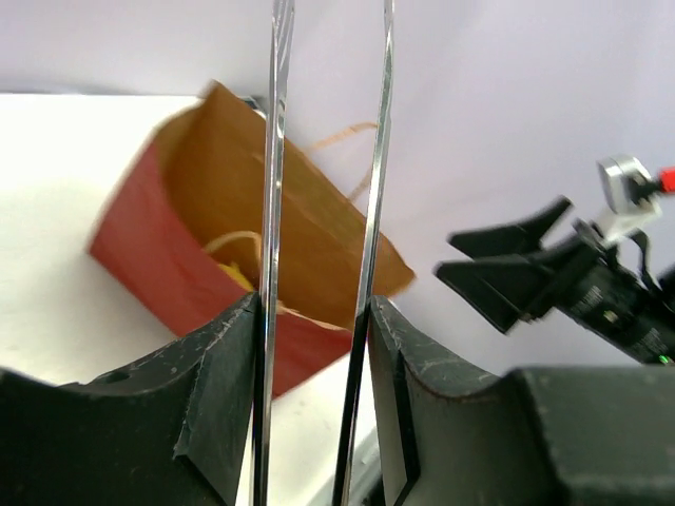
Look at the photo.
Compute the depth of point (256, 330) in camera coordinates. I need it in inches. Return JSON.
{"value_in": 5.5}
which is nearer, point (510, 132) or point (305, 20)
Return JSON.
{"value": "point (510, 132)"}
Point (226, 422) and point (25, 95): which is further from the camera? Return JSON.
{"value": "point (25, 95)"}
